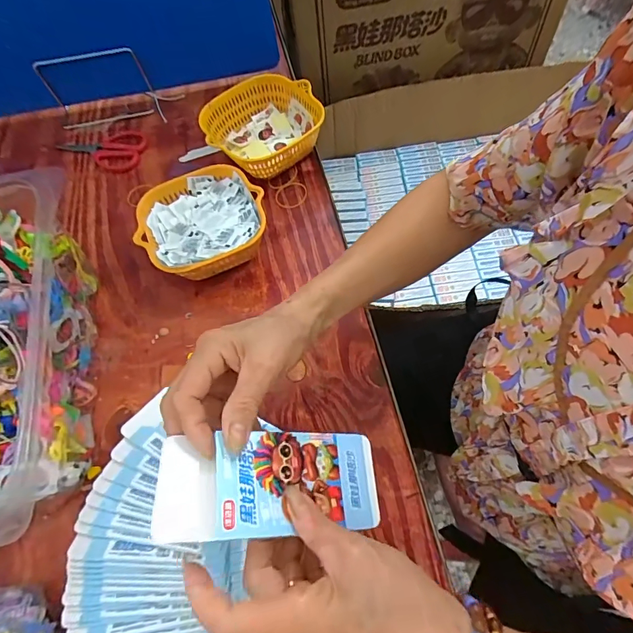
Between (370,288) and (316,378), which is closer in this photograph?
(370,288)

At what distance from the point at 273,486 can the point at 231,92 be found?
0.52 meters

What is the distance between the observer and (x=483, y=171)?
31.1 cm

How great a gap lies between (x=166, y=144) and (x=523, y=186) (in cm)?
53.6

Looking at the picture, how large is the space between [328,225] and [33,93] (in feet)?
1.76

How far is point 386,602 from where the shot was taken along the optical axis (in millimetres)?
206

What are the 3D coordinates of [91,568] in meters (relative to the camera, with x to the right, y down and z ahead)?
(-0.185, 0.207, 0.342)

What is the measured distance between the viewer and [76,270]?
0.46 m

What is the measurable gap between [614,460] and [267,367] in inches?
8.53

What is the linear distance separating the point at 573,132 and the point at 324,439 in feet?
0.86

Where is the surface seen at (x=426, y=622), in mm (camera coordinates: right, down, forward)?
(57, 157, 204)

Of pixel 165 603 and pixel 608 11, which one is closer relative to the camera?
pixel 165 603

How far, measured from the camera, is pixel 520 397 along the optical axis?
0.27m

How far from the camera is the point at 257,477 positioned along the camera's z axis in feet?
0.86

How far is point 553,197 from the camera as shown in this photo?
267 millimetres

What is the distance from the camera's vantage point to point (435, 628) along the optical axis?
20.2 centimetres

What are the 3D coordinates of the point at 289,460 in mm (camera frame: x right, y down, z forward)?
(-18, 100, 278)

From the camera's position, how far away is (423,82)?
2.487ft

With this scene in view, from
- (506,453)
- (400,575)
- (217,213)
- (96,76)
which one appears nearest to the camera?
(400,575)

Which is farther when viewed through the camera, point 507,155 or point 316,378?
point 316,378

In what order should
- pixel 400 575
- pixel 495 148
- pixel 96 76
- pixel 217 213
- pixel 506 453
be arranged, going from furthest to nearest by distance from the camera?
pixel 96 76 > pixel 217 213 > pixel 506 453 > pixel 495 148 > pixel 400 575

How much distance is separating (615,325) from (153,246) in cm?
43.6

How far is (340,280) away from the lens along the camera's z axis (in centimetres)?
32.9
